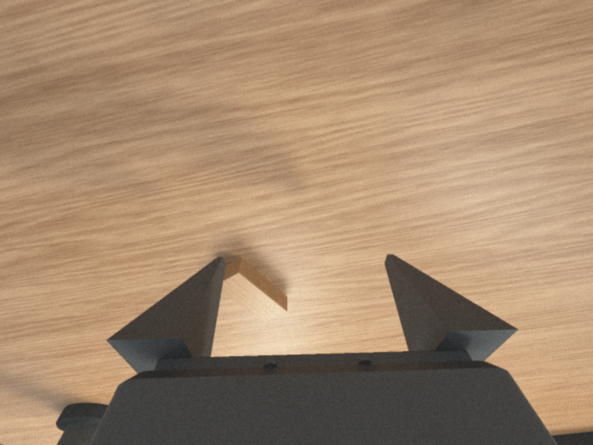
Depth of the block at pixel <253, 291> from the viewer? 19.9 cm
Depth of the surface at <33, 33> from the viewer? 11.0 cm
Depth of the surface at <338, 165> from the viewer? 15.5 cm
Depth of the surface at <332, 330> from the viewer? 27.3 cm
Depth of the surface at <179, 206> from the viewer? 16.8 cm
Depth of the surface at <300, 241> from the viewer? 19.2 cm
